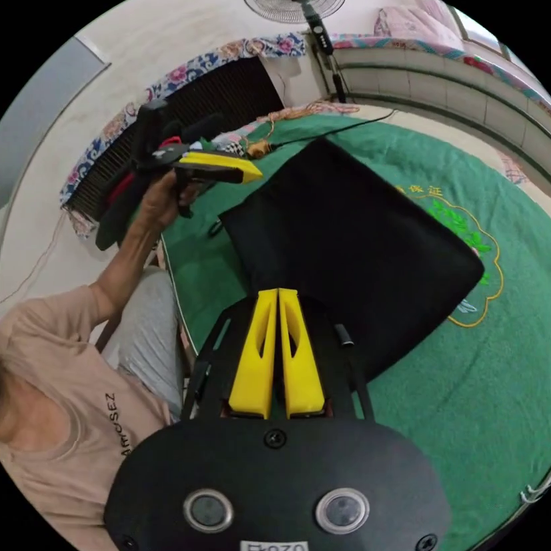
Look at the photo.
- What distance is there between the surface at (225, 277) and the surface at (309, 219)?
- The surface at (225, 277) and the surface at (309, 219) are 8.7 in apart.
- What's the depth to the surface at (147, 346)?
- The distance from the camera to the surface at (147, 346) is 15.0 in.
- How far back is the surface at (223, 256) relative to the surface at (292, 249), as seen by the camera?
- Depth-wise, the surface at (223, 256) exceeds the surface at (292, 249) by 5.3 in.
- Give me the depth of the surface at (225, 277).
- The estimated depth of the surface at (225, 277) from the camera is 16.1 in.
